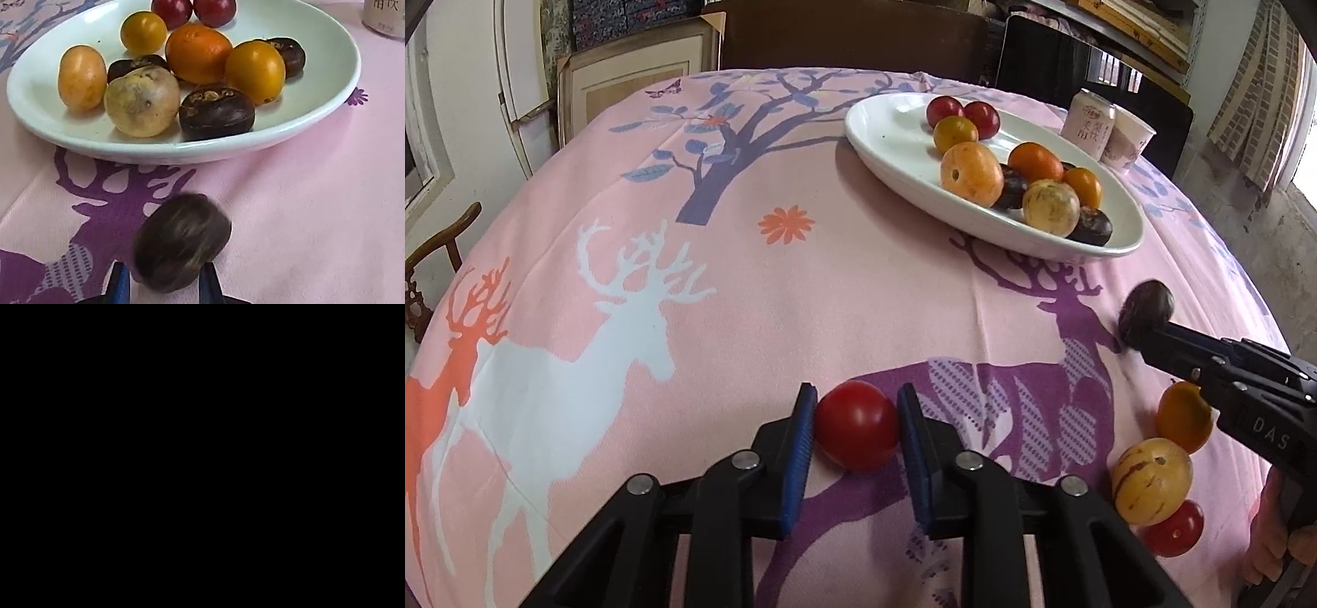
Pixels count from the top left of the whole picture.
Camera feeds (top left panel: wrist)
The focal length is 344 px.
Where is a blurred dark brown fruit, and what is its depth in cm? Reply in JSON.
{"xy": [183, 243], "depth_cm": 12.1}
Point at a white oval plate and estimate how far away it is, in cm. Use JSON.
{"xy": [325, 30], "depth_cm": 23.2}
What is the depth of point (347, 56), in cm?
19.7
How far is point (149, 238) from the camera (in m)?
0.13
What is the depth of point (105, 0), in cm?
41.2
